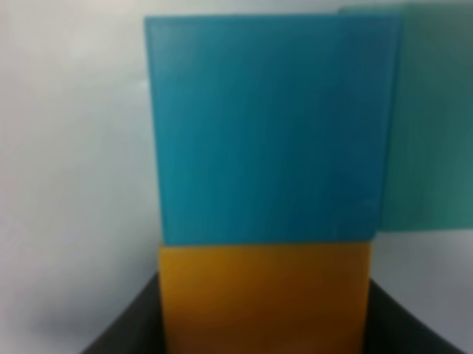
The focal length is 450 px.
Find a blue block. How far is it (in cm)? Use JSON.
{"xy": [271, 103], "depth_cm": 7.8}
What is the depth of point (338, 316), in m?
0.10
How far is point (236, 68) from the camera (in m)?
0.08
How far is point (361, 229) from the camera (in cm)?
8.7
